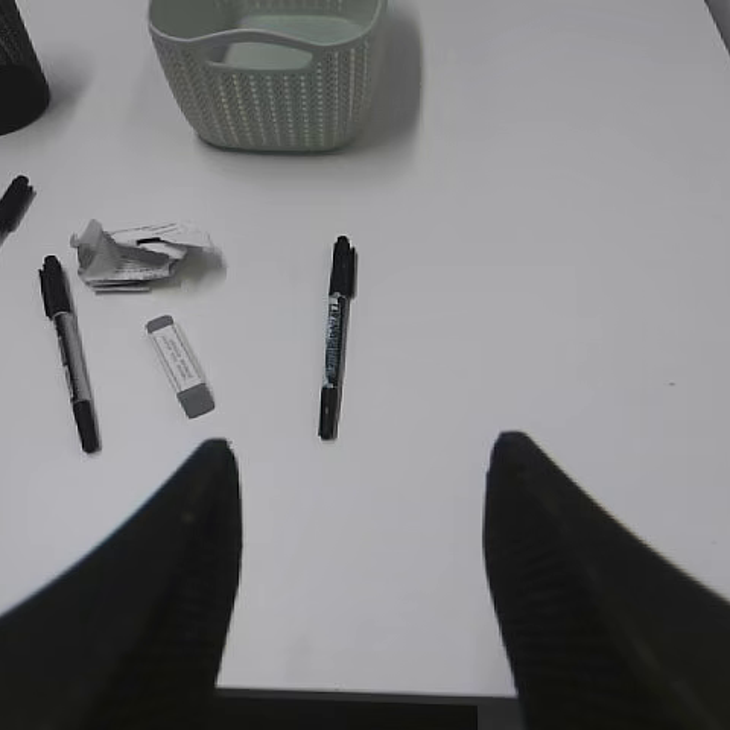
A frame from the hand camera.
(1) In the wrist view, how should the gripper be shifted to sit in line with the basket near [268, 75], in mm? Tell me briefly.
Solution: Translate 52mm left and 30mm up.
(2) Does the direction the gripper faces take it within 50mm of the black pen near [345, 257]?
Solution: no
(3) Range to the black pen near [345, 257], in mm? Tell me briefly.
Solution: Around 444mm.
(4) How much more forward travel do the fingers need to be level with the basket near [268, 75], in mm? Tell me briefly.
Solution: 380mm ahead.
